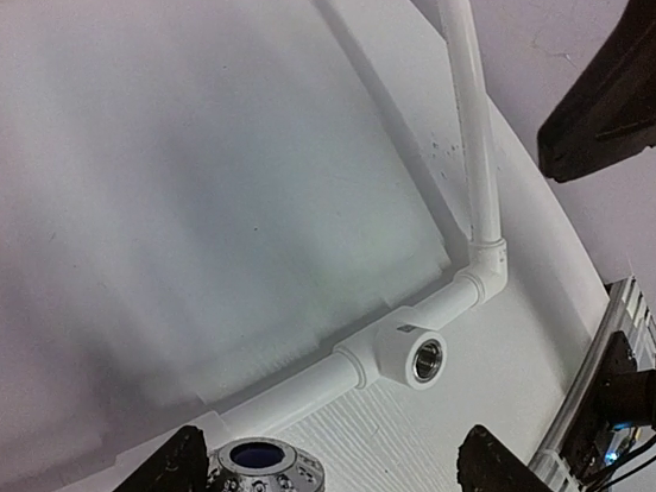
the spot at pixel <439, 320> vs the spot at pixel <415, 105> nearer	the spot at pixel <439, 320>
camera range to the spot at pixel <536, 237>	41.3 cm
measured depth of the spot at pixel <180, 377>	21.9 cm
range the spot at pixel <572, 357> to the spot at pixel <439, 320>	22.4 cm
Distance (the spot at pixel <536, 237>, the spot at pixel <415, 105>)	19.9 cm
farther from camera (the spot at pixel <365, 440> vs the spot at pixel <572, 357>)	the spot at pixel <572, 357>
